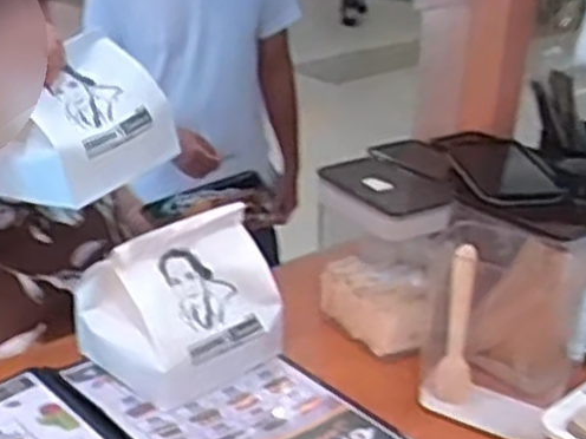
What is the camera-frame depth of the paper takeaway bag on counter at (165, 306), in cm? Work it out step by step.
Edge pixels: (81, 352), (271, 269)
Real size across the view ≈ 21.5 cm
Size in pixels = √((271 − 81)² + (352 − 269)²) = 207 px
Focal length ≈ 860 px
Depth = focal length × real size ÷ size in pixels = 860 × 21.5 ÷ 207 = 89.3 cm
